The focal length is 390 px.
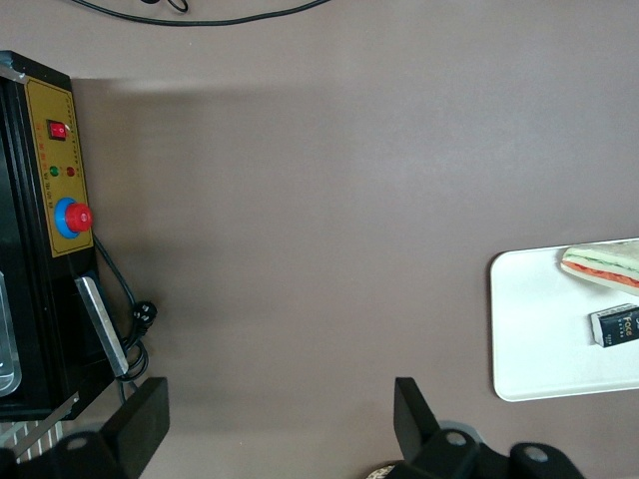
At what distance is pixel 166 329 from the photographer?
1.958 ft

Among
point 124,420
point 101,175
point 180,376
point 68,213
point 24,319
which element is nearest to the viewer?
point 124,420

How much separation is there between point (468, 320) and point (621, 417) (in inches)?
12.53

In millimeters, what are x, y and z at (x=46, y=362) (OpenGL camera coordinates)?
(-318, -136, -443)

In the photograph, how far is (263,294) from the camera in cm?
59.3

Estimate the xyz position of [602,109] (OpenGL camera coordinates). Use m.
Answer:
(0.415, 0.201, -0.570)

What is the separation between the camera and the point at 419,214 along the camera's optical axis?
1.910 ft

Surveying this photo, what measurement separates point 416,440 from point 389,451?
0.64 metres

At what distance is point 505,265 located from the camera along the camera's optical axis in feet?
1.95

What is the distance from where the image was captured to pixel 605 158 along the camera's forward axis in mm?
580

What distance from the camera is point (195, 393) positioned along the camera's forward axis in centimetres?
61.5

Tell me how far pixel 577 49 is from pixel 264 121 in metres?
0.46

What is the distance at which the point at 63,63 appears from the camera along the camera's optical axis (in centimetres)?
52.8

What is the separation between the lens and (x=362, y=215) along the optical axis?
1.901 ft

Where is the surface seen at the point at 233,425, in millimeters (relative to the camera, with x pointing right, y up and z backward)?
(-145, -293, -625)

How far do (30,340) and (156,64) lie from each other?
15.23 inches

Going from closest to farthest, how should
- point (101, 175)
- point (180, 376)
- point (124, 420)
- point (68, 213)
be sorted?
point (124, 420) < point (68, 213) < point (101, 175) < point (180, 376)

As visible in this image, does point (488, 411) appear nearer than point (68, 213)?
No

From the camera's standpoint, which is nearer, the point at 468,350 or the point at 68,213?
the point at 68,213

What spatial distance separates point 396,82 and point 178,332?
497mm

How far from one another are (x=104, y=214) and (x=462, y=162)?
53.1 cm

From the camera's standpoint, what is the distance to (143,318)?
1.851 feet
